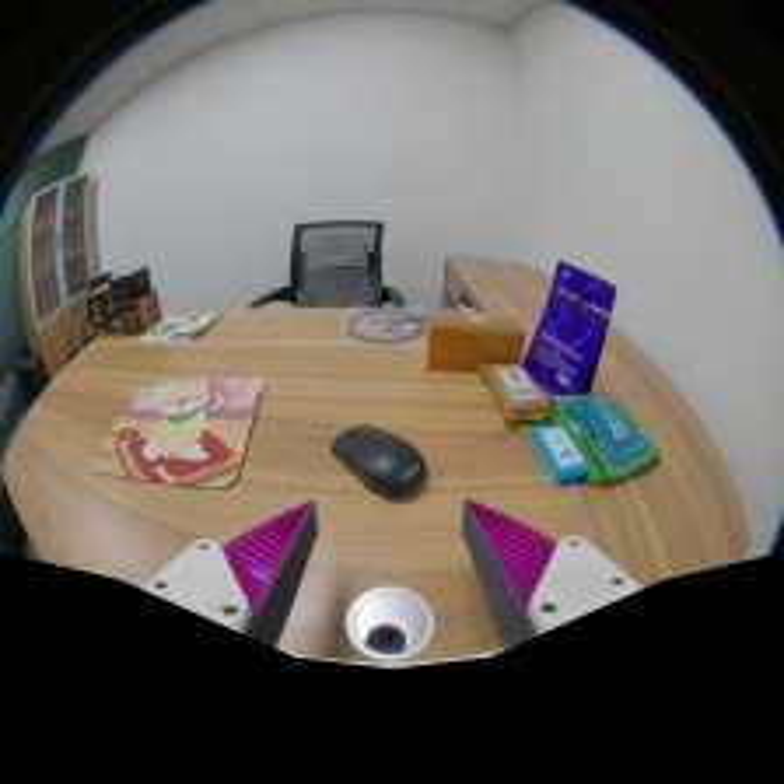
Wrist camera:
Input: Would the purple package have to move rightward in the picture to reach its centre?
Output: No.
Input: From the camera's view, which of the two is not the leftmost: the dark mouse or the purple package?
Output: The purple package.
